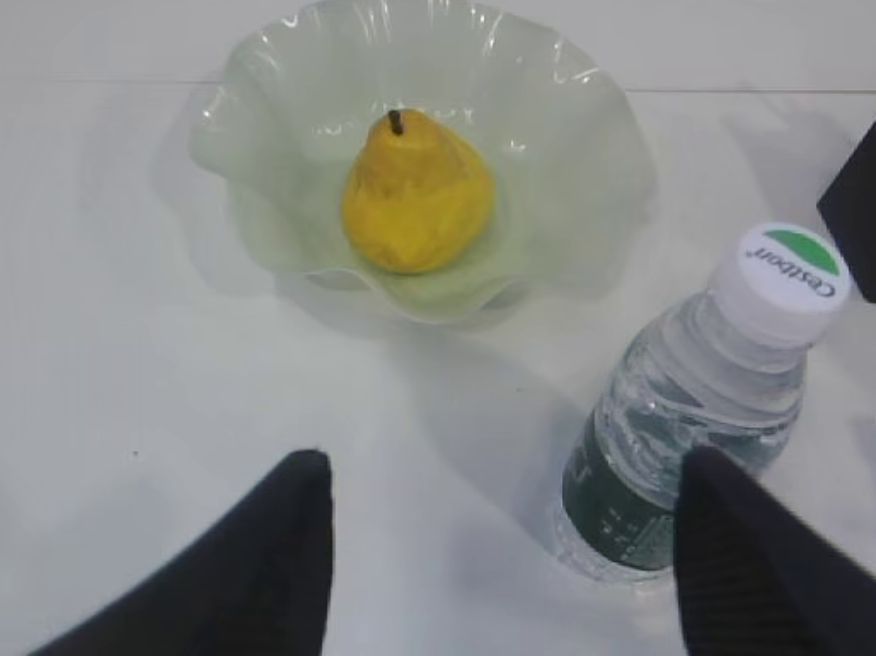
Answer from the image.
Operator: Suppose the yellow pear was accidentally set down in the bottle at (711, 375)'s spot. To return it, should it go right or left in this view? Format: JSON
Robot: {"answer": "left"}
Operator: Sweeping the yellow pear farther from the bottle at (711, 375): fingers go on which side of the yellow pear, left or right, in the camera view? Format: JSON
Robot: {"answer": "right"}
